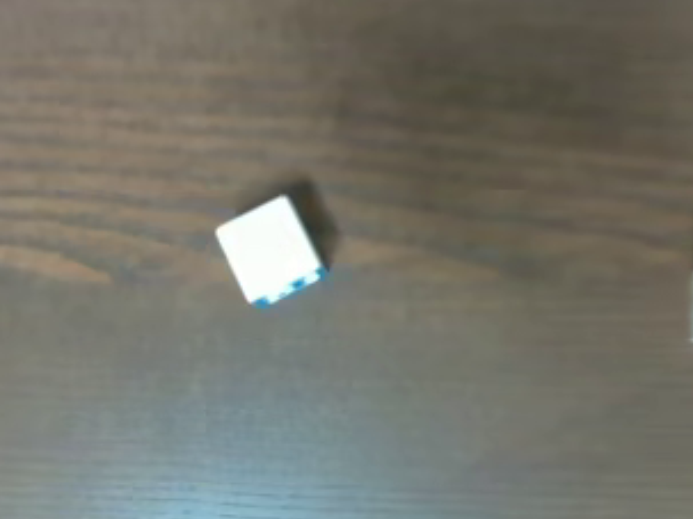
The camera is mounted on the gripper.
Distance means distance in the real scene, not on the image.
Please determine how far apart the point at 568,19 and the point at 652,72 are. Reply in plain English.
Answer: It comes to 41 mm.
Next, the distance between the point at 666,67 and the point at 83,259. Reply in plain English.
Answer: roughly 254 mm
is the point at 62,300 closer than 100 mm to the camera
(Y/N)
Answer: N
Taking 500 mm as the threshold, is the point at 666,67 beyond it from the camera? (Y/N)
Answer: N
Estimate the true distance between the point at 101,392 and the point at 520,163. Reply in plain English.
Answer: ~195 mm
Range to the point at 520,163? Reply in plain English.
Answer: Around 306 mm.
